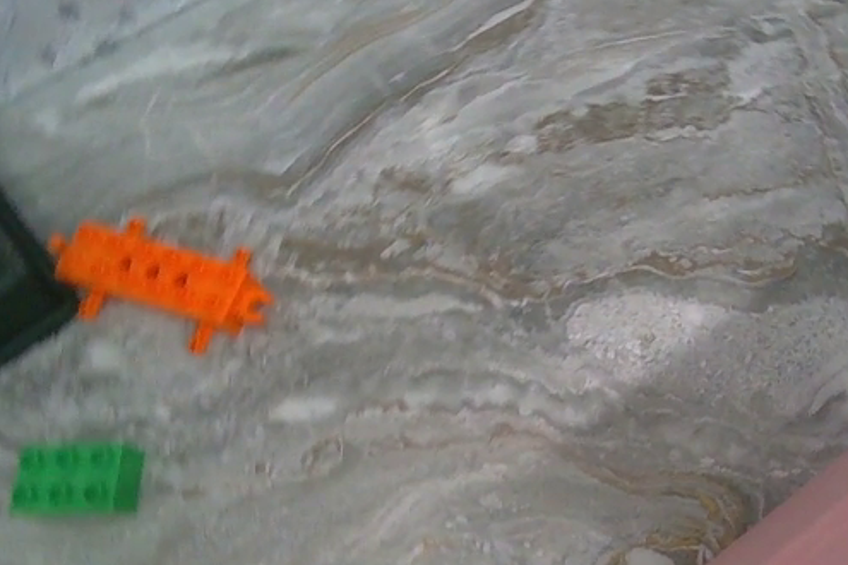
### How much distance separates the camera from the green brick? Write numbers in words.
Thirty centimetres

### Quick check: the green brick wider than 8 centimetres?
No

